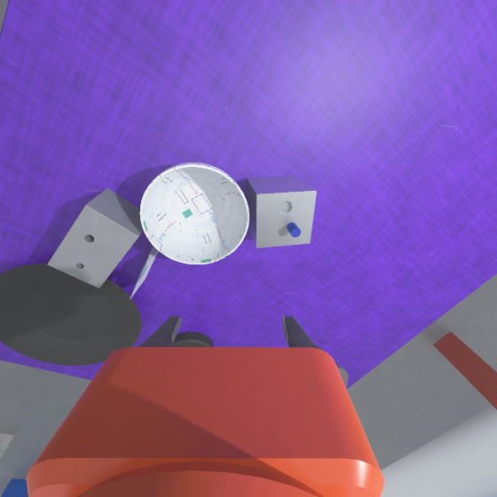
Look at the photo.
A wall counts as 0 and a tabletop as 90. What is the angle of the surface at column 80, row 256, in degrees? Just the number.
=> 90
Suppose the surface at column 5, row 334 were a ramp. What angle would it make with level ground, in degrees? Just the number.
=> 18
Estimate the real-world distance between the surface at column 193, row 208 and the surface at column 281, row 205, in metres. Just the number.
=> 0.12
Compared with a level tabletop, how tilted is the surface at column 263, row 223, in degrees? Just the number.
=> 0
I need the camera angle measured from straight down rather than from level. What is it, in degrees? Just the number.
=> 31
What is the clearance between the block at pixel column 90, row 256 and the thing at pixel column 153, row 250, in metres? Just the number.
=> 0.03
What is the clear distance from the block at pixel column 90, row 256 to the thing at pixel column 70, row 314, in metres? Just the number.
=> 0.02
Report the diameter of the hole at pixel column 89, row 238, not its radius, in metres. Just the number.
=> 0.01
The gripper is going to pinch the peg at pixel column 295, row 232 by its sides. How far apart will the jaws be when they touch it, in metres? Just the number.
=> 0.01
